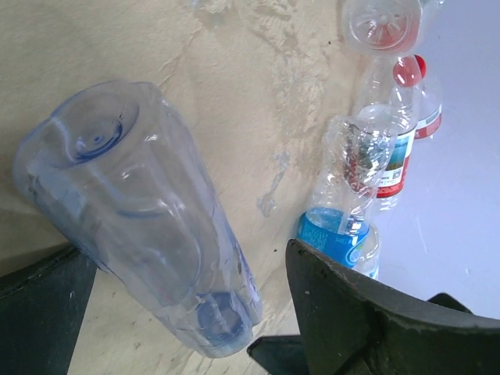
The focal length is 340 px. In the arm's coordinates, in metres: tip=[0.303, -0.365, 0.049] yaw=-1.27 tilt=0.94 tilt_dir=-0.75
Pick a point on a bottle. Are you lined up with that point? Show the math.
Bottle: at (110, 175)
Where the gripper would land, going straight down: (134, 218)
Error right in the image ≈ -0.030 m
Error up in the image ≈ 0.040 m
Image right, in the arm's axes = (cos(yaw), sin(yaw)) = (cos(-1.27), sin(-1.27)) = (0.296, -0.955)
Image up, in the arm's axes = (-sin(yaw), cos(yaw)) = (0.955, 0.296)
Move = error right × image right + error up × image up = -0.030 × (0.296, -0.955) + 0.040 × (0.955, 0.296) = (0.029, 0.040) m
Goal = tip + move = (0.303, -0.365) + (0.029, 0.040) = (0.332, -0.325) m
Length of the move = √(0.029² + 0.040²) = 0.049 m
Lined up (within 0.02 m)? 0.049 ≥ 0.02, so no
